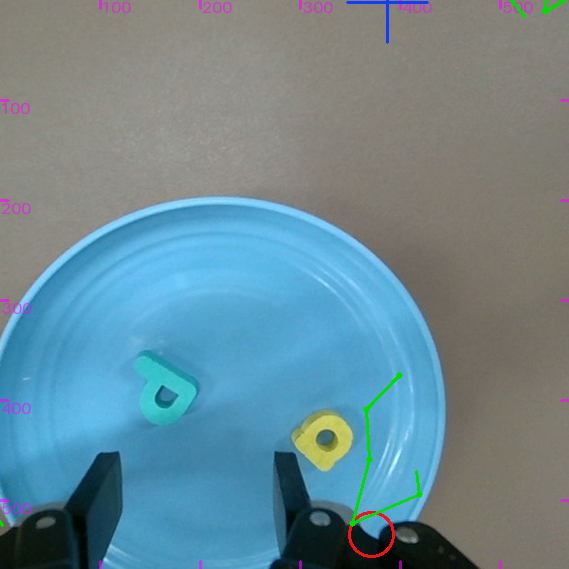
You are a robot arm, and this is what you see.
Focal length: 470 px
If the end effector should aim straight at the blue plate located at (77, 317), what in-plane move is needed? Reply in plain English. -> The lateral and vertical move bringing the gripper in line with the blue plate located at (77, 317) is 5.5 centimetres to the left and 5.0 centimetres up.
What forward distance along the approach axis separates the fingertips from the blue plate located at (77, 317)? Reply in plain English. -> Depth-wise, along the approach, the blue plate located at (77, 317) lies in front of the fingers by 4.7 centimetres.
